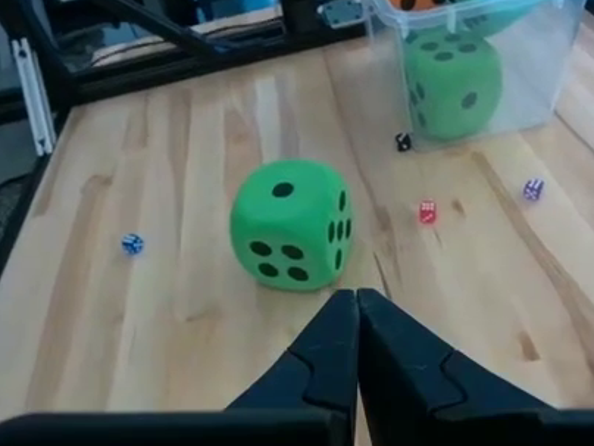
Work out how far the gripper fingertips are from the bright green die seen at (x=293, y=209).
9.6 in
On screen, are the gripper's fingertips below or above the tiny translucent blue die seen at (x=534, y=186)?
Below
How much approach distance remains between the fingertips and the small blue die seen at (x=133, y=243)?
13.0 in
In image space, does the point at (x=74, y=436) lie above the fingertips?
No
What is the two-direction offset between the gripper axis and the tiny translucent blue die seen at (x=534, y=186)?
Right 6.9 in, down 2.0 in
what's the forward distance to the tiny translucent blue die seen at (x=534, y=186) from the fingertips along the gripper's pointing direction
12.0 in
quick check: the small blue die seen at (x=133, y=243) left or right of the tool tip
Left
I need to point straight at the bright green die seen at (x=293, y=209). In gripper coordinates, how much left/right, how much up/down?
Left 1.1 in, down 2.0 in
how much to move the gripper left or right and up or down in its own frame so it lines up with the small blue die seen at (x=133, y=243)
Left 7.4 in, down 4.5 in
